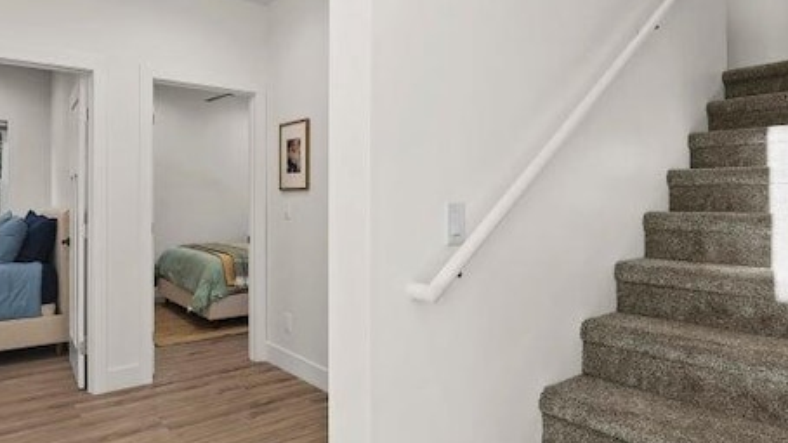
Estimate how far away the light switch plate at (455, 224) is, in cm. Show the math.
Edge pixels: (456, 202), (455, 246)
Actual span ≈ 12.5 cm
Span in pixels = √((456 - 455)² + (246 - 202)²) = 44 px
Focal length ≈ 550 px
Distance from the camera = focal length · actual span / span in pixels = 550 · 12.5 / 44 = 156.2 cm
